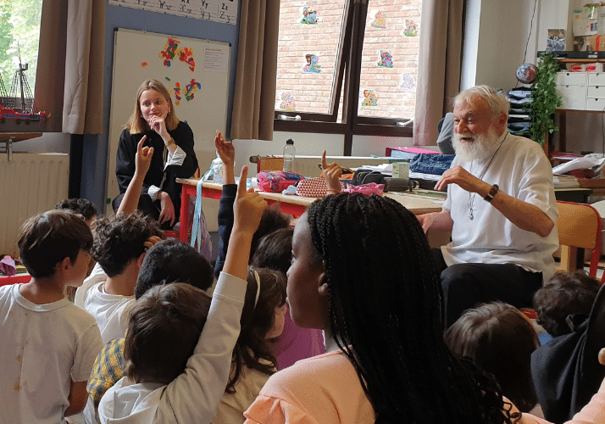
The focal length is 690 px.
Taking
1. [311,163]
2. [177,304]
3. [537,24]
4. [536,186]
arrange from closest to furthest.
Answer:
[177,304], [536,186], [311,163], [537,24]

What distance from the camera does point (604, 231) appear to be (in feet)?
16.2

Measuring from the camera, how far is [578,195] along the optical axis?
400 centimetres

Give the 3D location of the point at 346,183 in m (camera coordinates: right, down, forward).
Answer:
(0.21, -0.14, 3.37)

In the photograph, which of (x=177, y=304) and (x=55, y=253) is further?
(x=55, y=253)

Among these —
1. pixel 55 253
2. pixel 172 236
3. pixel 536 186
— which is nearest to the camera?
pixel 55 253

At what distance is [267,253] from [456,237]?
3.98ft

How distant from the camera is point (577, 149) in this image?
6.57 m

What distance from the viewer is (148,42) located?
4410 mm

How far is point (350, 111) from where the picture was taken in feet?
19.4

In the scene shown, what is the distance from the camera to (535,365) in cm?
142

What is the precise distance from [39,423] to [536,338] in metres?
1.15

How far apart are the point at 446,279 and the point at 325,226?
1.73 meters

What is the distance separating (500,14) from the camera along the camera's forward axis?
6477 mm

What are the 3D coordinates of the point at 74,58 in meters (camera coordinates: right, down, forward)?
(-1.36, -0.91, 4.08)

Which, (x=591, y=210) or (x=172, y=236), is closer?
(x=591, y=210)

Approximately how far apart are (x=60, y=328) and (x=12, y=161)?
108 inches

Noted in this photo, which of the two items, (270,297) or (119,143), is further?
(119,143)

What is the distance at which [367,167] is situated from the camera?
377 cm

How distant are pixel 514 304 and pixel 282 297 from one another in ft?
4.27

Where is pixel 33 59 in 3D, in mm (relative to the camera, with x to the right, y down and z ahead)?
(-1617, -914, 4129)

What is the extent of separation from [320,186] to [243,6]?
7.33ft

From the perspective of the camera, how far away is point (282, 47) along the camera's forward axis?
17.9ft
